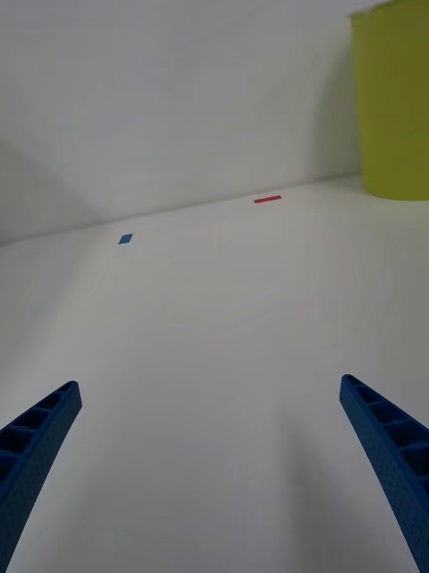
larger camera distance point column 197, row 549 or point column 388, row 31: point column 388, row 31
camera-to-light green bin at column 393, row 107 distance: 0.428 meters
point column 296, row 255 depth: 0.406 meters
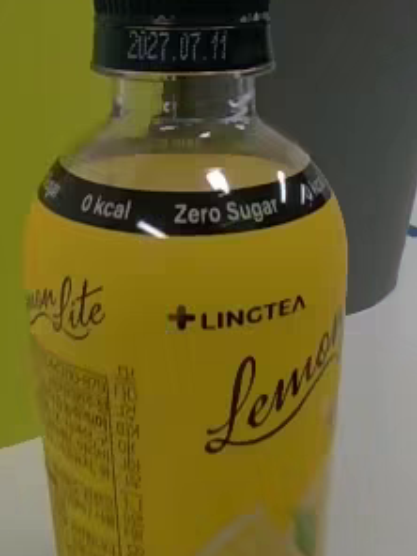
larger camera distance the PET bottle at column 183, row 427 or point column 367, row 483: point column 367, row 483
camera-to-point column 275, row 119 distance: 0.378 meters
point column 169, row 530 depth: 0.134 meters
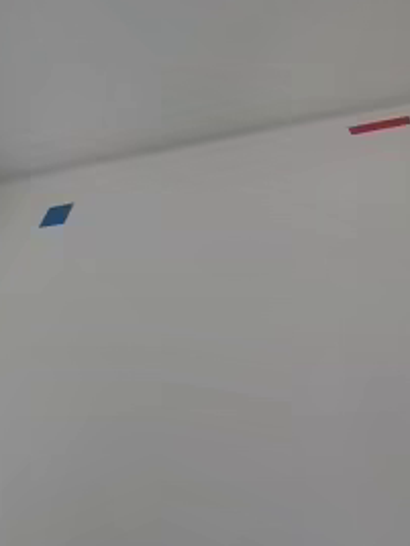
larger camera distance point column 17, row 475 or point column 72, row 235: point column 72, row 235
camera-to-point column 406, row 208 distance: 0.458 meters
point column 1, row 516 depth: 0.299 meters
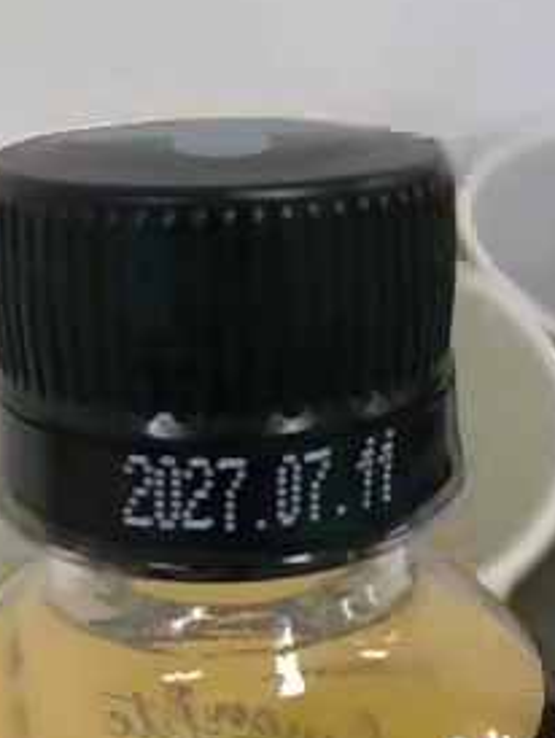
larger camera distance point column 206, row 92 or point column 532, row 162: point column 532, row 162
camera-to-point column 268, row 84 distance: 0.380 meters
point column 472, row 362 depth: 0.352 meters
